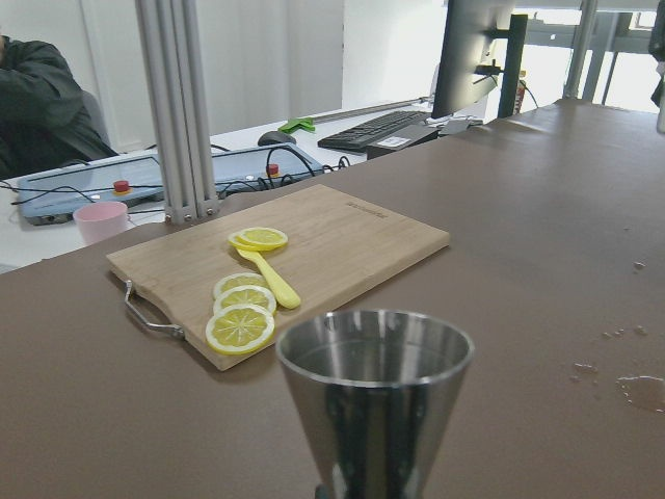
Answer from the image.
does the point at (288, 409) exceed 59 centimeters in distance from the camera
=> no
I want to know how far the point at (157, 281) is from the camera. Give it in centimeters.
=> 49.4
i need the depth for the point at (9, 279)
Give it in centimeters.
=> 53.1
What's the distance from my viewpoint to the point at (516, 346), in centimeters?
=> 43.3
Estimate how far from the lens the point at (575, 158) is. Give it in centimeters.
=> 91.5
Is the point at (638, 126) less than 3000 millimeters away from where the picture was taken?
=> yes
